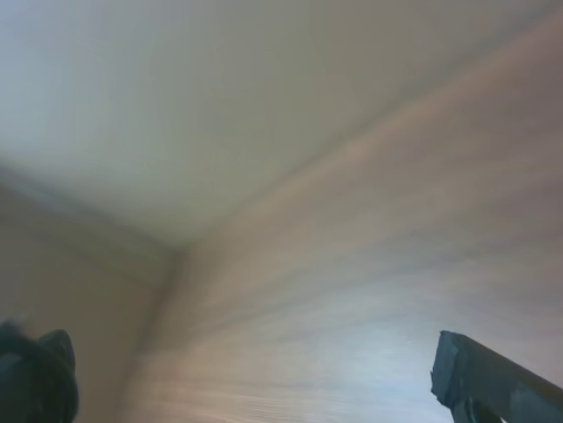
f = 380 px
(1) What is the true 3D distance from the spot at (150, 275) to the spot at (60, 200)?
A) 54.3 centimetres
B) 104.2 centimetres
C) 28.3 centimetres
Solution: C) 28.3 centimetres
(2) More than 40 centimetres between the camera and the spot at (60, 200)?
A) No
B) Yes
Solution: B) Yes
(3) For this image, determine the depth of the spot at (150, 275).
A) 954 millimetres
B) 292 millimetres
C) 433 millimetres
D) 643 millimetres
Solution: A) 954 millimetres
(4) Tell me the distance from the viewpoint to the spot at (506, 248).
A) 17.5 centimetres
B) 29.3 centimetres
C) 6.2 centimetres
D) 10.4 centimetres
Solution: B) 29.3 centimetres
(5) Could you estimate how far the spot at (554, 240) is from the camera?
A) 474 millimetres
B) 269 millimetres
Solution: B) 269 millimetres
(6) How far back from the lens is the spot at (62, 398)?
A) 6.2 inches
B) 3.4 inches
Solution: B) 3.4 inches
